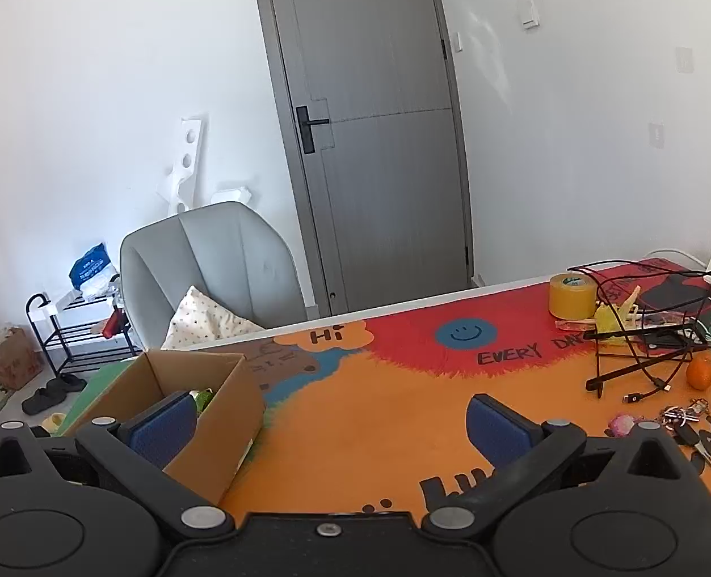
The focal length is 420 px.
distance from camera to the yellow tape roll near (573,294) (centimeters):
56.3
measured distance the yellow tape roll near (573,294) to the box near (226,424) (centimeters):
49.5
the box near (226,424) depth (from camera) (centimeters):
38.1
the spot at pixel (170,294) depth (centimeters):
97.3
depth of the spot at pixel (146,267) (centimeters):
93.8
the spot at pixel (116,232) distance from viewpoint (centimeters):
190.0
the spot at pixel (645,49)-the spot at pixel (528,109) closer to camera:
spot at pixel (645,49)
